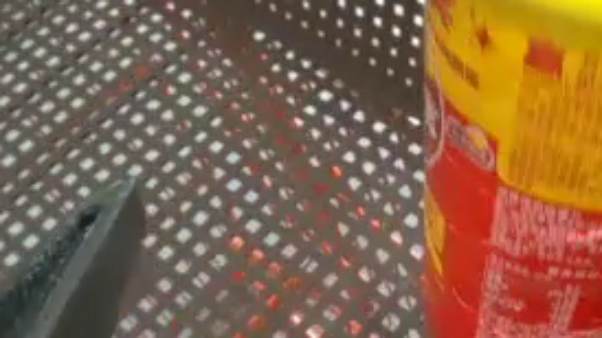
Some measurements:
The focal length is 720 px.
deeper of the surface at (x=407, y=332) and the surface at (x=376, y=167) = The surface at (x=376, y=167).
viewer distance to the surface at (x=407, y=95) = 0.339 m.
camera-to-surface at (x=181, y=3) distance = 0.406 m.
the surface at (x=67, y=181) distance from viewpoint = 0.357 m.
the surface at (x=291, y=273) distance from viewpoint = 0.313 m.
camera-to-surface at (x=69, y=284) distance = 0.101 m.
